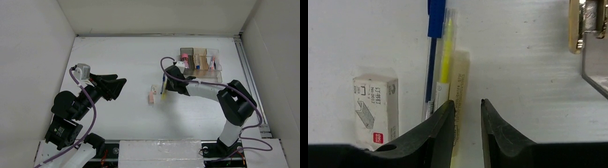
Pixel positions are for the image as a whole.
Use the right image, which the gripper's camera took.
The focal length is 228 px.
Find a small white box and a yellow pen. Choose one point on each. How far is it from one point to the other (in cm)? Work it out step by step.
Small white box: at (374, 108), depth ~ 17.2 cm
Yellow pen: at (447, 50), depth ~ 16.6 cm
Difference in the image plane ~ 7.1 cm
Depth difference = 17.2 - 16.6 = 0.6 cm
Straight-line distance = sqrt(difference in the image plane**2 + depth difference**2) = sqrt(7.1**2 + 0.6**2) = 7.1 cm
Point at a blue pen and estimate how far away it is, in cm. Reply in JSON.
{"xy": [437, 4], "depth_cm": 15.6}
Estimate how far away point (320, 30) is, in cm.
18.7
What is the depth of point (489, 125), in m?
0.099
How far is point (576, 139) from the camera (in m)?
0.158
